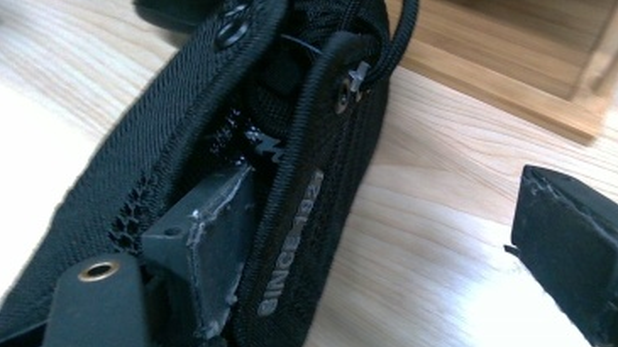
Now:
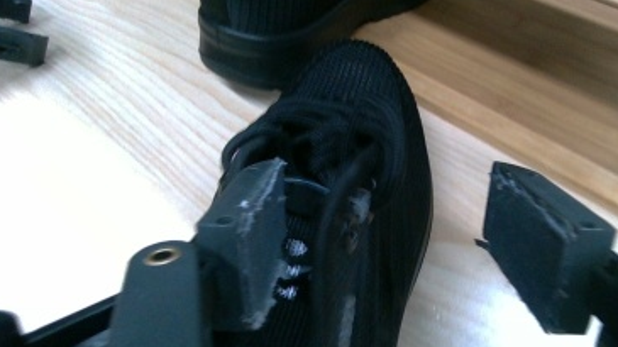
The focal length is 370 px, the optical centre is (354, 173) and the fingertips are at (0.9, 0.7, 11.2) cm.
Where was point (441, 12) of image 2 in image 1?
out of view
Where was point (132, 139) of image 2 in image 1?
[68, 94]
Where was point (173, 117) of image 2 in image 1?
[111, 73]
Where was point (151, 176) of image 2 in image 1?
[86, 126]
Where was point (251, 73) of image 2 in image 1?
[184, 17]
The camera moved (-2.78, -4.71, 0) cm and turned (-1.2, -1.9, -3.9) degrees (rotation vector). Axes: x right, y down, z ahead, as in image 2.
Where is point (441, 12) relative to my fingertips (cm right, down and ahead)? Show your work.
Match in image 1: out of view, so can't triangulate
Depth by eye: about 31.9 cm
Right of the camera = (x - centre x) * depth / focal length = (441 - 354) * 31.9 / 370 = 7.5 cm
Down from the camera = (y - centre y) * depth / focal length = (12 - 173) * 31.9 / 370 = -13.9 cm
Offset = (right, down, depth) - fingertips = (7.5, -13.9, 31.9) - (0.9, 0.7, 11.2) = (6.6, -14.6, 20.7) cm
Is that point where the fingertips would close? no
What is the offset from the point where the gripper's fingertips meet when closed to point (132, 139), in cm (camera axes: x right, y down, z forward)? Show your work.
Match in image 1: (68, 94)
Lens distortion: small
With the camera's turn undone = (68, 94) rotated by (1.2, 1.9, 3.9) degrees = (92, 69)
Shift in y = 69 - 139 = -70 px
Pixels from centre = 69 - 173 = -104 px
Depth = (focal length * move down - pixels from centre * move ahead) / shift = (370 * (-4.71) - (-104) * 0) / (-70) = (-1742.7 - 0) / (-70) = -1742.7 / (-70) = 24.9 cm
Right of the camera: about -15.1 cm
Down from the camera: about -2.3 cm
Offset = (right, down, depth) - fingertips = (-15.1, -2.3, 24.9) - (0.9, 0.7, 11.2) = (-16.0, -3.0, 13.7) cm
Is that point where the fingertips would close? no
